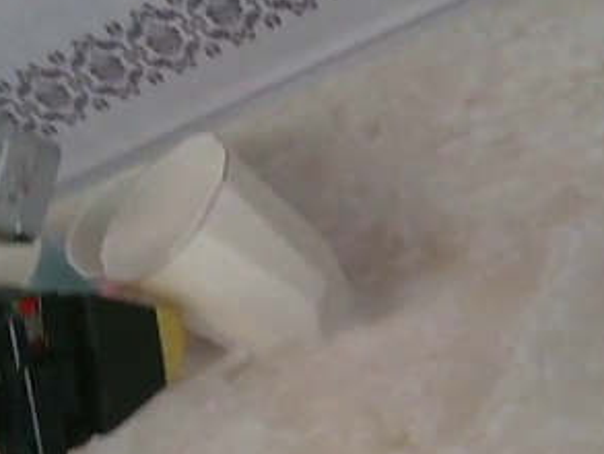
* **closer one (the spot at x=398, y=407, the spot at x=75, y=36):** The spot at x=398, y=407
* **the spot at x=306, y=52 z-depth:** 29 inches
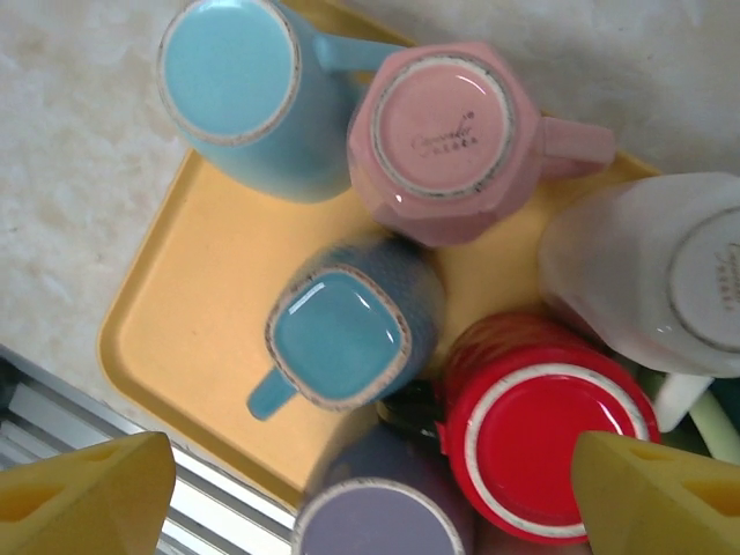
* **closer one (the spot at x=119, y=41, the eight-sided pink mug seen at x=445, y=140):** The eight-sided pink mug seen at x=445, y=140
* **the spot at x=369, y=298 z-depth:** 6 inches
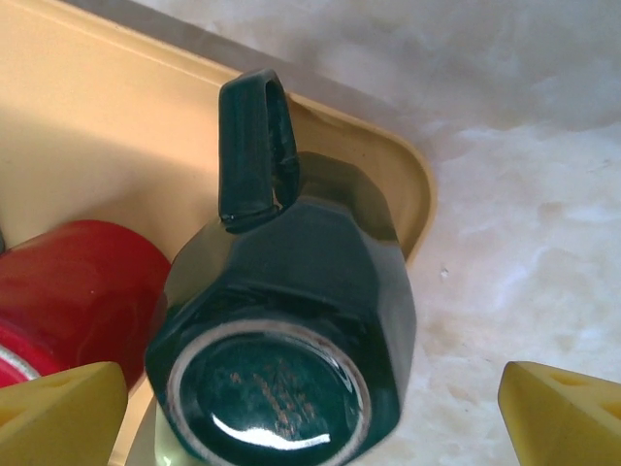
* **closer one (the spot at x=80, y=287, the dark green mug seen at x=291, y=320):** The dark green mug seen at x=291, y=320
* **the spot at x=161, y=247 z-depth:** 8 inches
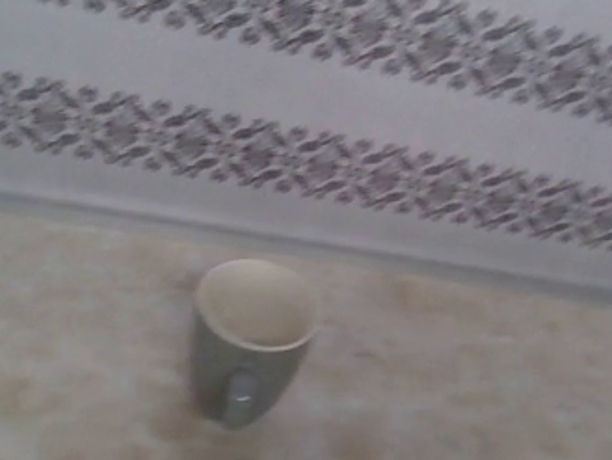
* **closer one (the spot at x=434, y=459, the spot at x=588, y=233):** The spot at x=434, y=459
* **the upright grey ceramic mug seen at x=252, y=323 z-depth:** 19 inches
